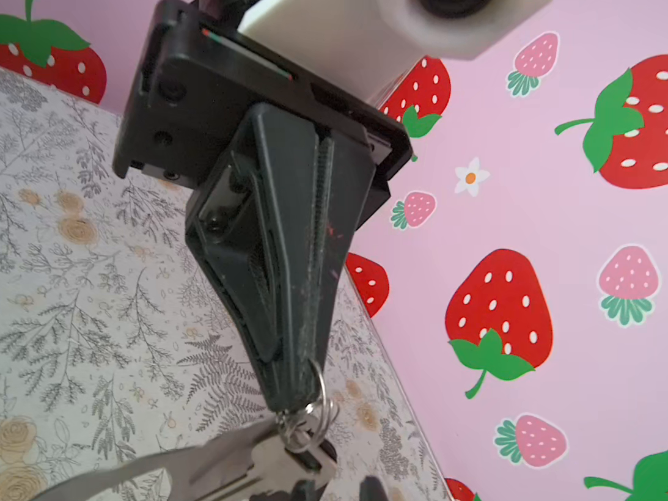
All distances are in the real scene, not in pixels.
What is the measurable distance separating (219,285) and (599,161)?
61.9 cm

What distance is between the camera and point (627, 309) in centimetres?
53.0

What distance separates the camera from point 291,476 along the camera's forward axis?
0.121 meters

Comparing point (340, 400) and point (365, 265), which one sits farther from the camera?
point (365, 265)

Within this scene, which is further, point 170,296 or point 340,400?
point 340,400

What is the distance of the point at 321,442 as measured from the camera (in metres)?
0.118

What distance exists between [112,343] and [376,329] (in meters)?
0.492

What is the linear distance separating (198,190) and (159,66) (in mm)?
51

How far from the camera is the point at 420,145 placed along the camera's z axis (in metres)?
0.800

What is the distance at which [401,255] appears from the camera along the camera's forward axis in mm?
783

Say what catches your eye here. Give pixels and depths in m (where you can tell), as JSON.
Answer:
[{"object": "keyring", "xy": [139, 471]}, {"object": "silvery key", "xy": [260, 471], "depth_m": 0.122}]

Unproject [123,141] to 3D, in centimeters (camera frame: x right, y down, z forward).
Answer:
(-7.0, -3.4, 13.9)

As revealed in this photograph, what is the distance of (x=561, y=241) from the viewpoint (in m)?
0.600

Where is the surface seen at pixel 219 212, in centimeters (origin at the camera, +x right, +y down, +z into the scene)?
(-4.2, -1.2, 15.0)

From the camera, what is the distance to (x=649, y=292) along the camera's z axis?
0.518 m

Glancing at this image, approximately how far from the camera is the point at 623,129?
572mm

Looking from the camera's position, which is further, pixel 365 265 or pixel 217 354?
pixel 365 265

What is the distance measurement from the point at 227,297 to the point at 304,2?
90 mm
